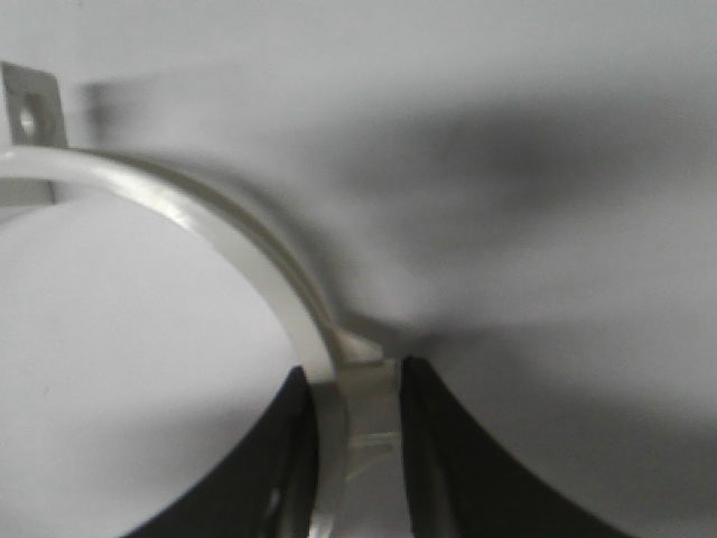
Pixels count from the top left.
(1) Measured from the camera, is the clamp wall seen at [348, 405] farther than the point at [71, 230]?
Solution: no
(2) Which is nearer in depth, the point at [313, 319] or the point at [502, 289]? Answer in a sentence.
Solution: When the point at [313, 319] and the point at [502, 289] are compared by distance to the camera, the closer is the point at [313, 319].
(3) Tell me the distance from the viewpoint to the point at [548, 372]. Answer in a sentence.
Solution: The distance from the camera to the point at [548, 372] is 0.125 m.
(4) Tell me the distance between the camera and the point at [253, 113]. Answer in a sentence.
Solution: From where the picture was taken, the point at [253, 113] is about 0.123 m away.
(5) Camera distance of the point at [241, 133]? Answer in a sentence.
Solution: Relative to the camera, the point at [241, 133] sits at a depth of 0.123 m.
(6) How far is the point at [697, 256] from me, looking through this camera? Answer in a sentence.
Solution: In camera coordinates, the point at [697, 256] has a depth of 0.121 m.
